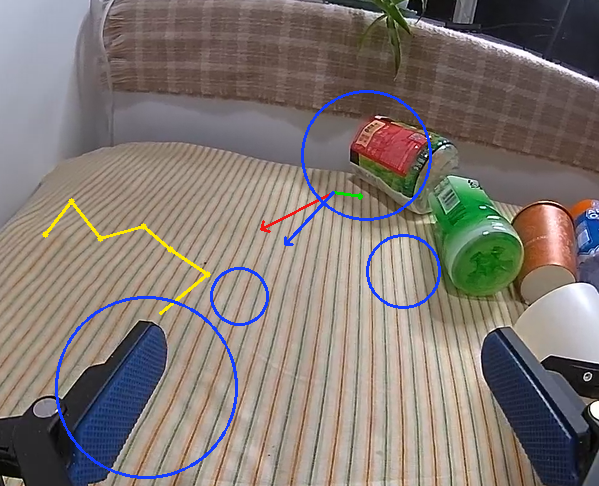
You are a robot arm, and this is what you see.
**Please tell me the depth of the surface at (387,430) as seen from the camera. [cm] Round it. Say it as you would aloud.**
nineteen centimetres

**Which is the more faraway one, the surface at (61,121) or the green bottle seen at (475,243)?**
the surface at (61,121)

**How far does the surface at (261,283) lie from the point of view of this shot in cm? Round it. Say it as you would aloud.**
twenty-eight centimetres

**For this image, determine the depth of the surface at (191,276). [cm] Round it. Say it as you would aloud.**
twenty-seven centimetres

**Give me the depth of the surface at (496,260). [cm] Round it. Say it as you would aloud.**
twenty-seven centimetres

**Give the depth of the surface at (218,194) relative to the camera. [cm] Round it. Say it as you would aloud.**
thirty-eight centimetres

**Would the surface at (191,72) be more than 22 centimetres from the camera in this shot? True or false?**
true

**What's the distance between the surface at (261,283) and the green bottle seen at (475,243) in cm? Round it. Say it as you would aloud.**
sixteen centimetres

